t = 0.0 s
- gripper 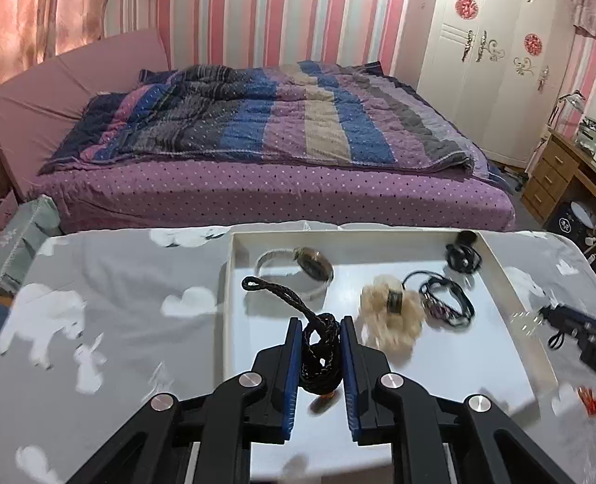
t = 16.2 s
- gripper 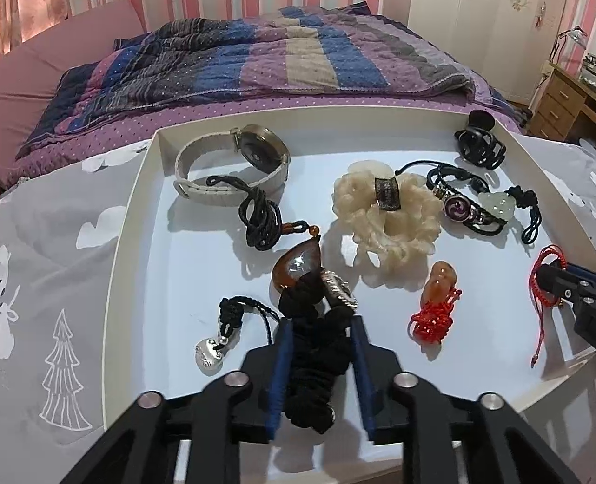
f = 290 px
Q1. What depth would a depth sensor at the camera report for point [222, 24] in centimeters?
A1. 119.2 centimeters

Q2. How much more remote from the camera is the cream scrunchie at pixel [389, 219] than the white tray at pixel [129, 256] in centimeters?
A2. 2.6 centimeters

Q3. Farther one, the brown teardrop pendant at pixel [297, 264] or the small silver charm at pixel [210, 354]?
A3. the brown teardrop pendant

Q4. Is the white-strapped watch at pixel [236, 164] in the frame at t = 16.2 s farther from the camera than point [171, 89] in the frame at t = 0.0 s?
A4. no

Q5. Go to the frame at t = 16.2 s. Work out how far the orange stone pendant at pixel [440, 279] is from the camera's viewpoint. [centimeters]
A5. 15.1 centimeters

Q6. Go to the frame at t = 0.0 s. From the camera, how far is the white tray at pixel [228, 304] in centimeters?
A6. 24.9 centimeters

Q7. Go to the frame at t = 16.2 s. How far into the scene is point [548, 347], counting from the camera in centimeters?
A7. 12.6 centimeters

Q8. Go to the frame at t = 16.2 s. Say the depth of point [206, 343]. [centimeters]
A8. 13.6 centimeters

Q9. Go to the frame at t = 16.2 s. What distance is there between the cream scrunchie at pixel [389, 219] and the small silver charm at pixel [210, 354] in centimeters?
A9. 13.1 centimeters

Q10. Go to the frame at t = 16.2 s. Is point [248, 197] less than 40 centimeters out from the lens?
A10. yes

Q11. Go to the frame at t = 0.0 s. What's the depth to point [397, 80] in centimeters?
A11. 226.2 centimeters

